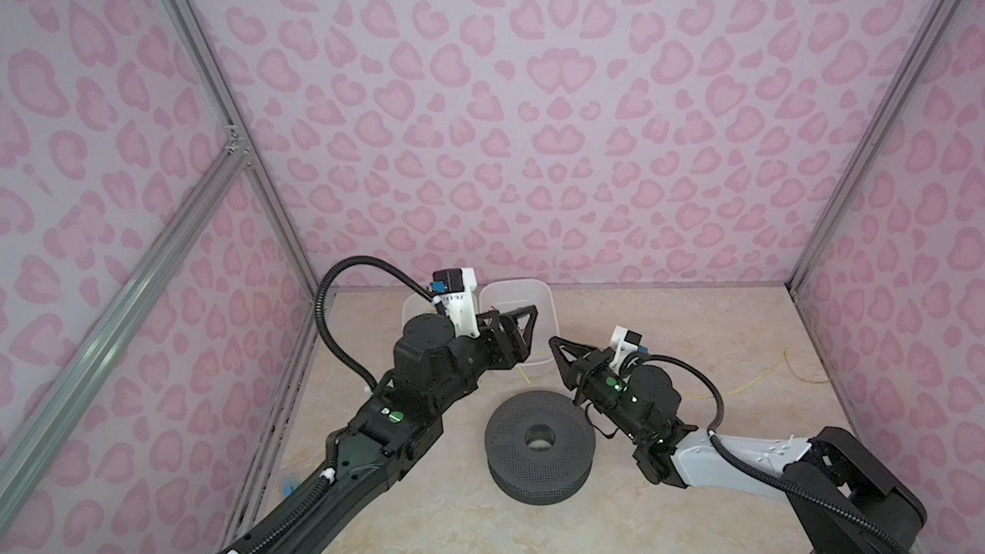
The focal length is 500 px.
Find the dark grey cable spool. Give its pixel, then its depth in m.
(548, 468), 0.863 m
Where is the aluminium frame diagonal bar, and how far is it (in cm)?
(103, 343), 62.8 cm
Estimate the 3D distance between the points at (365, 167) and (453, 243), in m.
0.253
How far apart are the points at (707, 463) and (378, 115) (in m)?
0.823
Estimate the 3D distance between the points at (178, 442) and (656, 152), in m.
0.999
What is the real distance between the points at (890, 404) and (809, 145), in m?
0.524
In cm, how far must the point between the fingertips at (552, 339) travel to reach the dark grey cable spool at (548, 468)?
22.8
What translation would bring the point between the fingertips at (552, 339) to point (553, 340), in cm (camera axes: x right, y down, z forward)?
0.2, 0.2, -0.6
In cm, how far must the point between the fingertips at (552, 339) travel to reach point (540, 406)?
18.0
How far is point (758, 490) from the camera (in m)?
0.566
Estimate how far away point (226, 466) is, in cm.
93.5
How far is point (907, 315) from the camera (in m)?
0.920
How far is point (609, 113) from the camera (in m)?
0.943
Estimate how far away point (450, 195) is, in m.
1.074
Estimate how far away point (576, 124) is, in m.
0.965
